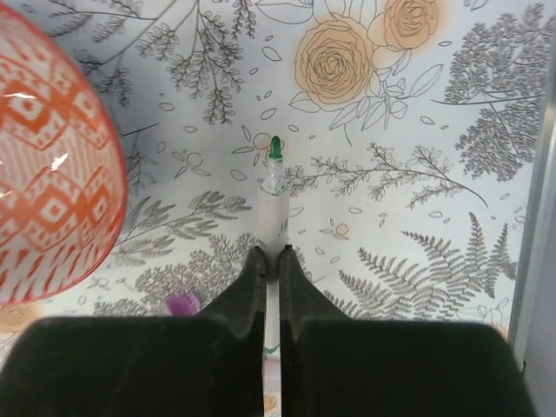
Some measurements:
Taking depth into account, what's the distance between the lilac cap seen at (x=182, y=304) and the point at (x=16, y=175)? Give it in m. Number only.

0.110

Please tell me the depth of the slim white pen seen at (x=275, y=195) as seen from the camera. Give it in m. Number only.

0.131

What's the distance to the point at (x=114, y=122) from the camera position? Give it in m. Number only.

0.166

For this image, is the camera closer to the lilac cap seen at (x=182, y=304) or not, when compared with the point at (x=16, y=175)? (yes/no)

No.

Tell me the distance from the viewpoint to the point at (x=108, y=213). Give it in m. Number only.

0.145

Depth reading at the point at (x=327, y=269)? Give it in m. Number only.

0.218

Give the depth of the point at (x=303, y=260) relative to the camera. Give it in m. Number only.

0.213

